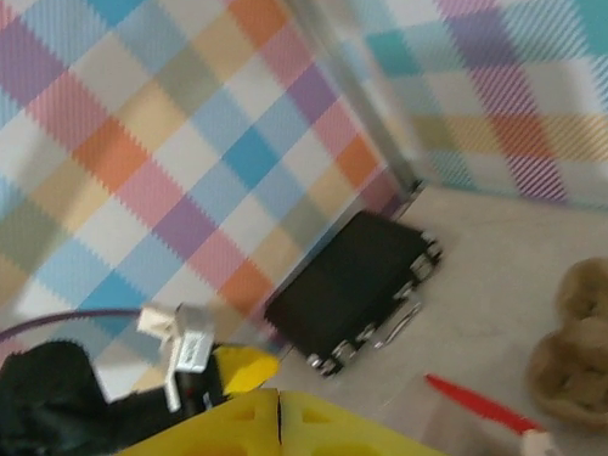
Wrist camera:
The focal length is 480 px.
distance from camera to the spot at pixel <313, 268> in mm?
~930 mm

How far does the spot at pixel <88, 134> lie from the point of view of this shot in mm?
~694 mm

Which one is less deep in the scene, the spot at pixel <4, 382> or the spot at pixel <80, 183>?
the spot at pixel <4, 382>

